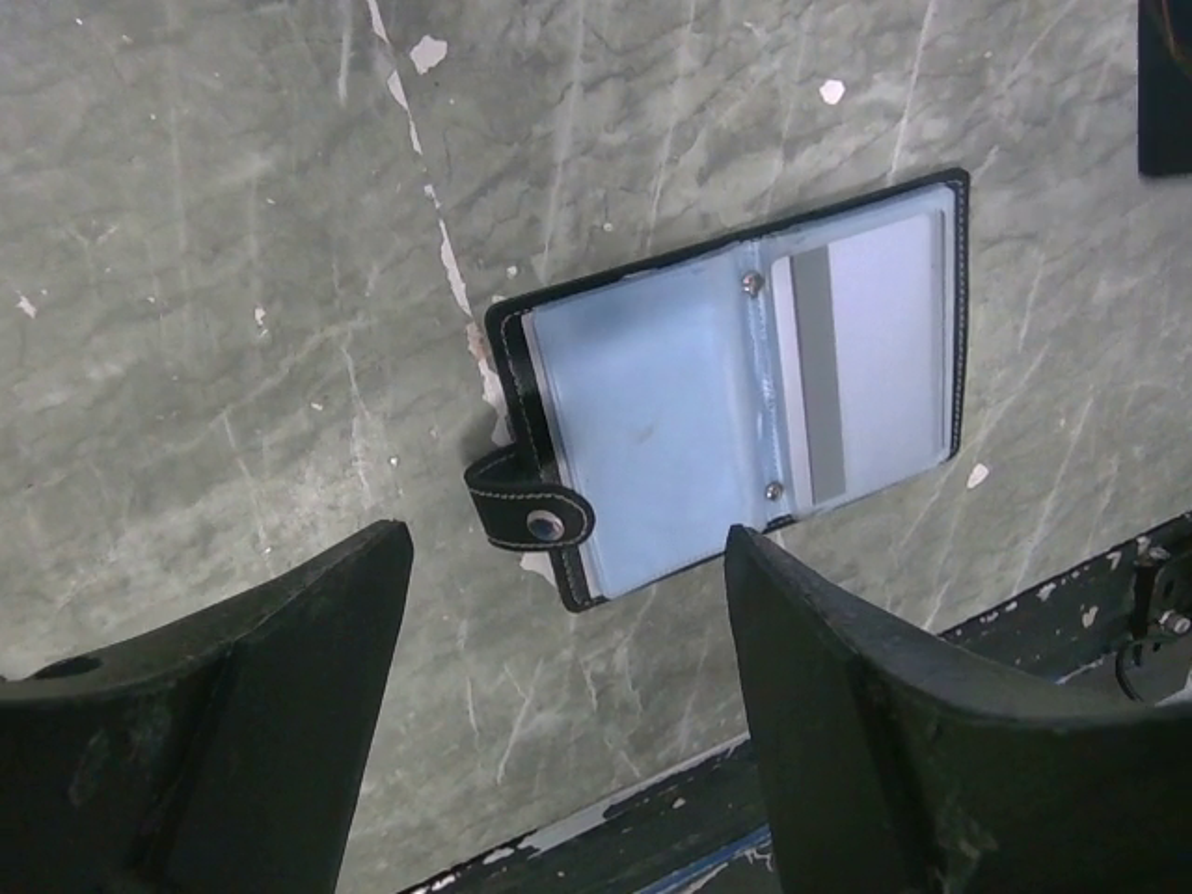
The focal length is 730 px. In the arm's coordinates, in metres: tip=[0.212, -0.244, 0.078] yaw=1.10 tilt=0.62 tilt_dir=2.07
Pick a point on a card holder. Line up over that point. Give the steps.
Card holder: pixel (725, 382)
Where the gripper would land: (544, 475)
Gap right in the image ≈ 0.065 m
Gap up in the image ≈ 0.012 m
Image right, in the arm's axes = (cos(yaw), sin(yaw)) = (cos(1.10), sin(1.10)) = (0.454, 0.891)
Image up, in the arm's axes = (-sin(yaw), cos(yaw)) = (-0.891, 0.454)
Move = gap right · image right + gap up · image up = 0.065 · (0.454, 0.891) + 0.012 · (-0.891, 0.454) = (0.019, 0.063) m
New position = tip + move = (0.212, -0.244) + (0.019, 0.063) = (0.231, -0.181) m
Length of the move = √(0.019² + 0.063²) = 0.066 m
Already lined up (within 0.02 m)? 0.066 ≥ 0.02, so no
